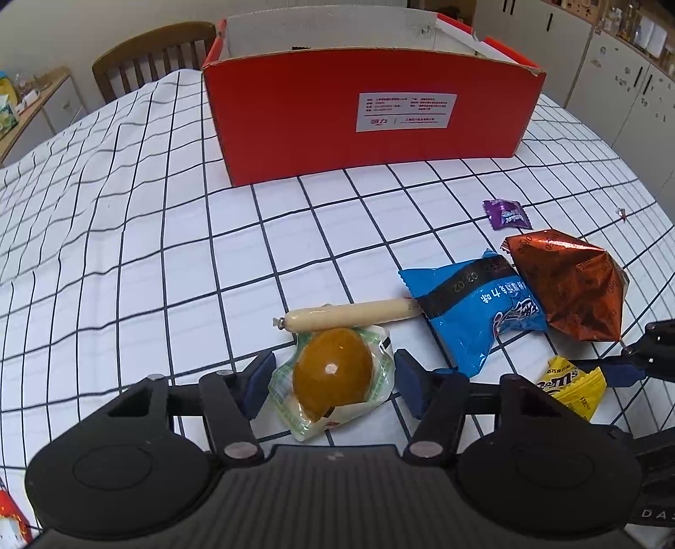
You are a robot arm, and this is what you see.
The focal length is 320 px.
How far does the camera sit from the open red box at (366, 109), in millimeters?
202 mm
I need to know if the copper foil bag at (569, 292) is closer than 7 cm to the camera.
nope
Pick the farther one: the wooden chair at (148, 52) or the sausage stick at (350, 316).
the wooden chair
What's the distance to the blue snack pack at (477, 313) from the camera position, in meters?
0.144 m
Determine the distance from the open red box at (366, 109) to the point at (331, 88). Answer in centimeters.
3.3 cm
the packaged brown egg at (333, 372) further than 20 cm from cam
nope
